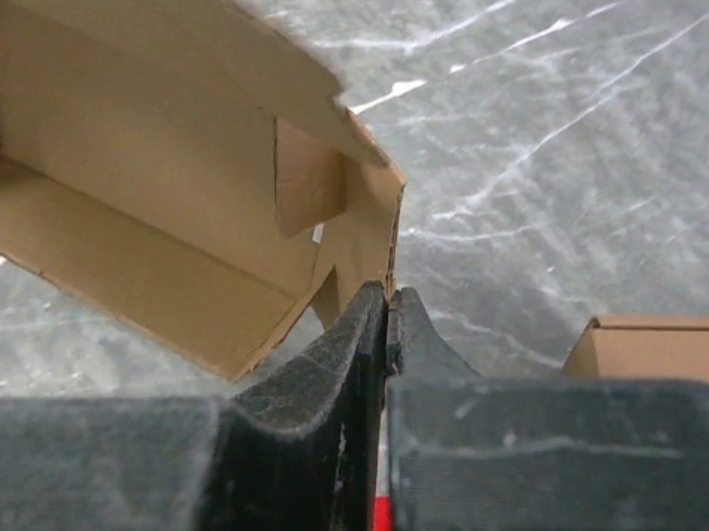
camera range to pixel (590, 88) (meters):
0.347
pixel (215, 387) depth from viewpoint (meters):
0.281
camera depth of pixel (247, 340) (meters):
0.234
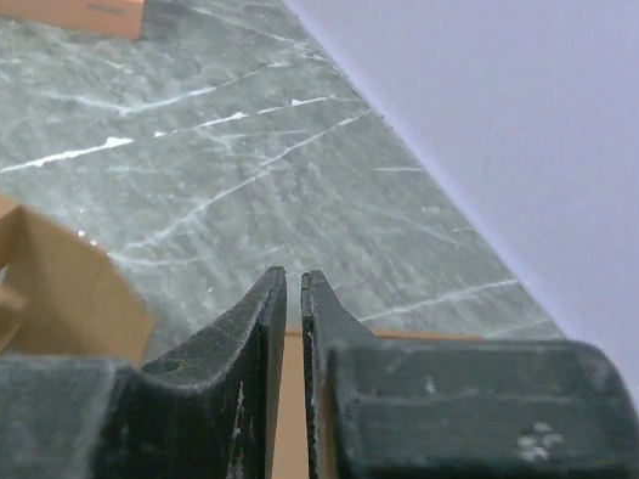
camera range to pixel (45, 63) (meters):
0.399
pixel (142, 417) depth from viewpoint (meters):
0.035
camera depth of pixel (40, 254) (meters):
0.239
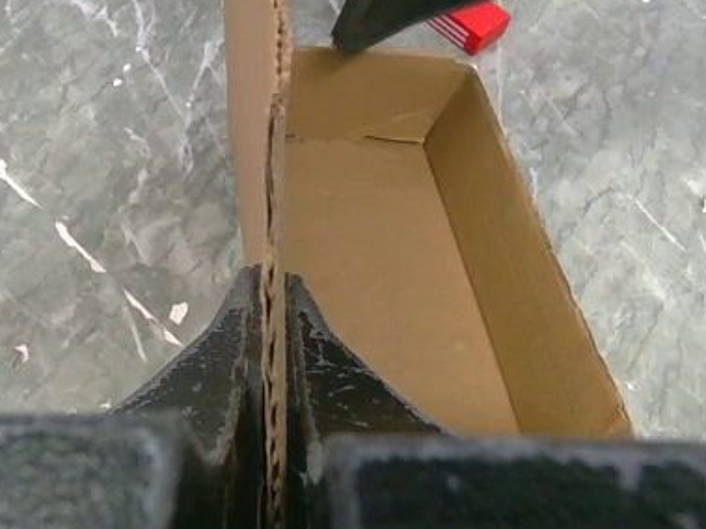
camera range to pixel (628, 144) (meters):
0.369
pixel (341, 235) depth from viewpoint (meters):
0.307
camera depth of pixel (81, 382) (meters):
0.257
